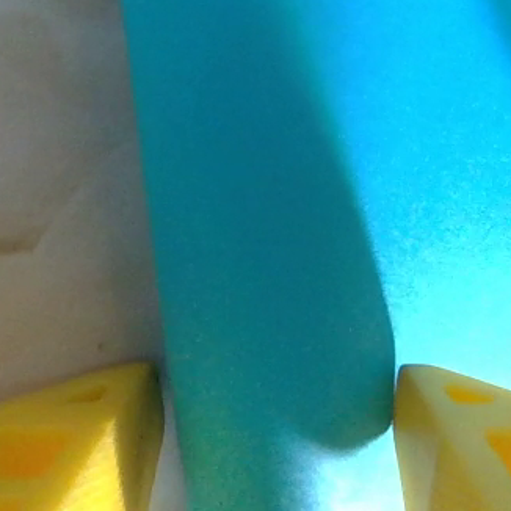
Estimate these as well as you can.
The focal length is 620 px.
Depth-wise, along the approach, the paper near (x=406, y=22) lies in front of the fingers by 24 mm.
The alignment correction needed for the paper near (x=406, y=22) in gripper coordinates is 20 mm right and 51 mm up.
